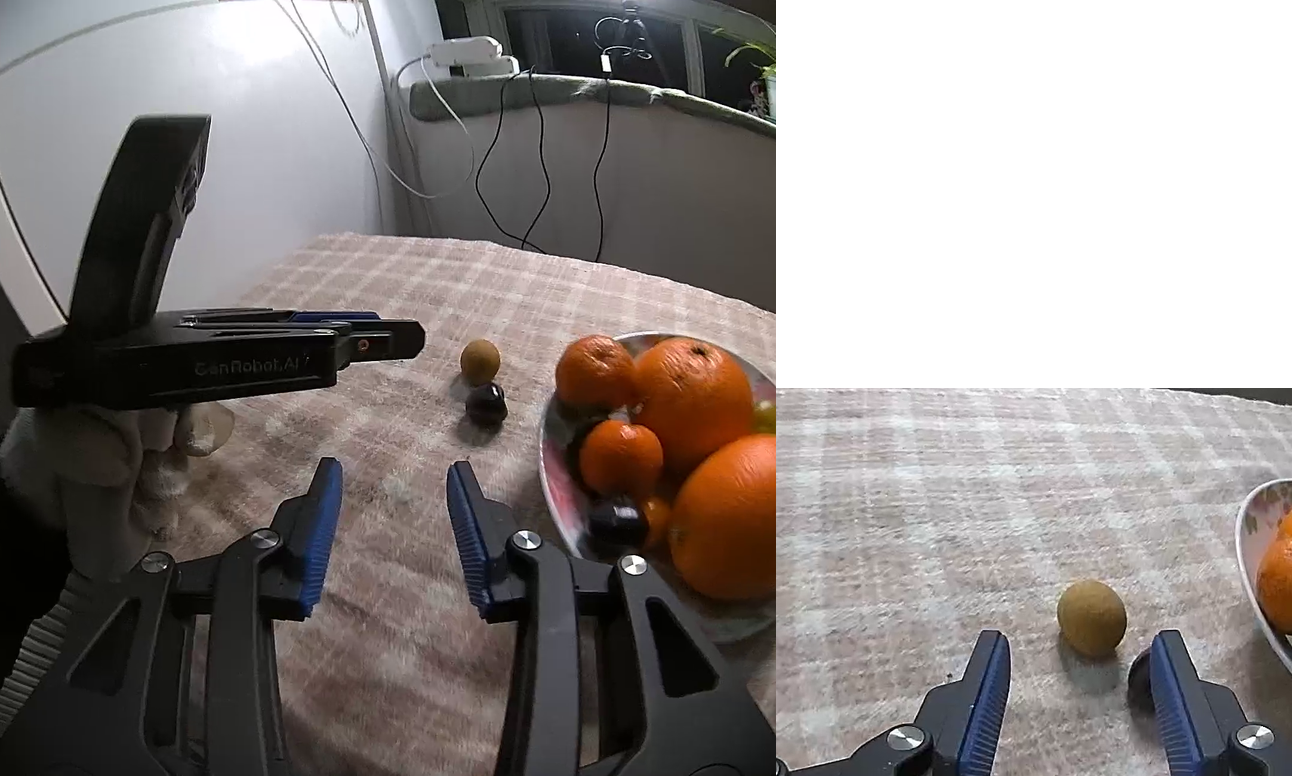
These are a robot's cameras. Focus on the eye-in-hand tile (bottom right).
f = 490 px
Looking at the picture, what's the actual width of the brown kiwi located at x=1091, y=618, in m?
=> 0.027 meters
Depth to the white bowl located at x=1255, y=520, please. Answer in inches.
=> 9.2 inches
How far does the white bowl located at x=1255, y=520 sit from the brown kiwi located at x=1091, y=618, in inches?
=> 4.2 inches
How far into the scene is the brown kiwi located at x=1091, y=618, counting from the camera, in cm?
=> 17.6 centimeters
